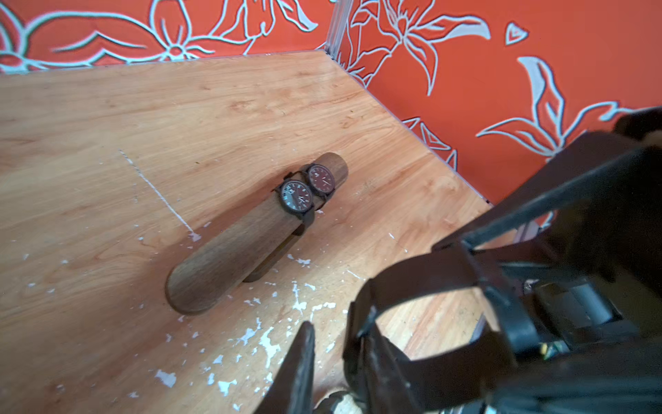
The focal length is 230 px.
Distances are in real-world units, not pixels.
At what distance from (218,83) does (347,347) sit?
538 millimetres

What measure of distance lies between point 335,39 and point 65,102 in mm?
687

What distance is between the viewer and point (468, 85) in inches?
22.39

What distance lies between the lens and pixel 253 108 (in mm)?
475

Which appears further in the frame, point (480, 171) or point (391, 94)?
point (391, 94)

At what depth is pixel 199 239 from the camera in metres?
0.299

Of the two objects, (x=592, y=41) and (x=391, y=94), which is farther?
(x=391, y=94)

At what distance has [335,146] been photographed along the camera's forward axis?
493 mm

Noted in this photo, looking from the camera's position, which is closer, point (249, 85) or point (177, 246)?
point (177, 246)

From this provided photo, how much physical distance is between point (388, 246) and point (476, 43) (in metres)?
0.488

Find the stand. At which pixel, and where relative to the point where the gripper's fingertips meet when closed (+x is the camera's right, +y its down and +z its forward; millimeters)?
(230, 258), offset (-100, 2, 125)

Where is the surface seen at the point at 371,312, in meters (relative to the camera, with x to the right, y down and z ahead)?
(0.014, 0.040, 0.088)

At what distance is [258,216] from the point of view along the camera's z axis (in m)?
0.251

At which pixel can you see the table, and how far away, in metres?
(107,126), 0.345 metres

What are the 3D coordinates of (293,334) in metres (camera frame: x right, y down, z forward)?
(-0.049, 0.149, 0.275)

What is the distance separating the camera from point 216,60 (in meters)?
0.526

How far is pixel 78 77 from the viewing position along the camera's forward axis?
0.377m

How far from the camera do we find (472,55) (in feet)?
1.773

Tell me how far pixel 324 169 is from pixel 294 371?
259 mm
